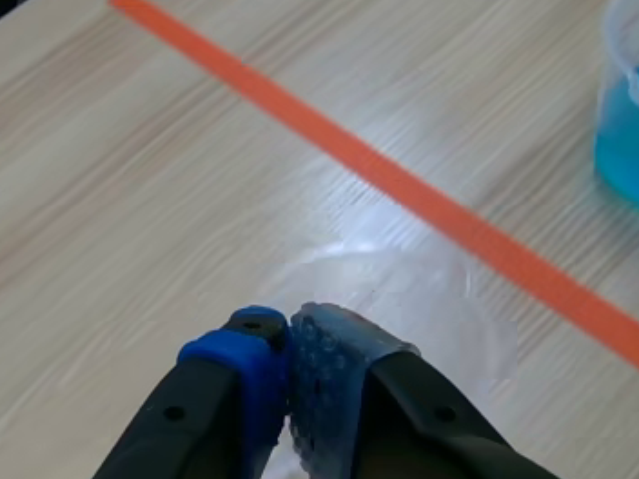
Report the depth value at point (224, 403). around 75 mm
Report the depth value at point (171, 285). around 388 mm
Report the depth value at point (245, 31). around 504 mm
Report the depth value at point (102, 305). around 387 mm
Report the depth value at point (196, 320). around 373 mm
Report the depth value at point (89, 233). around 418 mm
